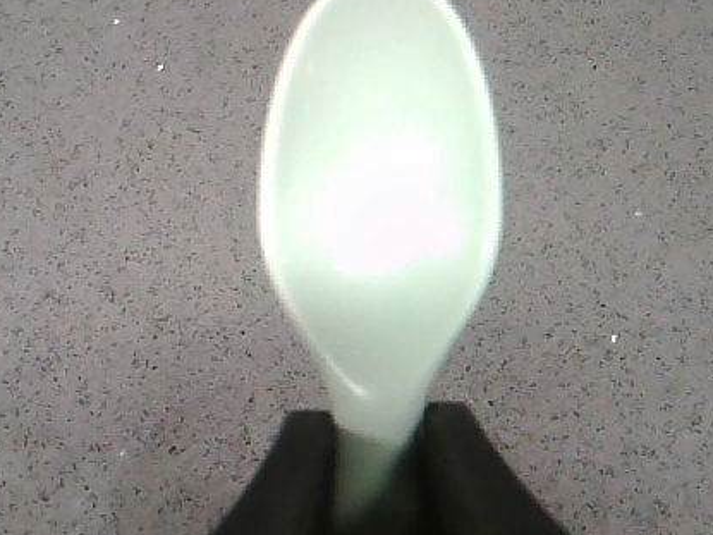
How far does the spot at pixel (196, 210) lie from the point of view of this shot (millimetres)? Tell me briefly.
Roughly 429 millimeters from the viewpoint.
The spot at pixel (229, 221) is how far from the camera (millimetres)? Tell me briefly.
428 millimeters.
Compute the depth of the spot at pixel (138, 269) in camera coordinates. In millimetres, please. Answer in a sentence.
It's about 415 millimeters away.
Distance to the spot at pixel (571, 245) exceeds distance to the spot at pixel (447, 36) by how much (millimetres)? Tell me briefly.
Roughly 326 millimeters.
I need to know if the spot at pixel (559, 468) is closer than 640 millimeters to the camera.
yes
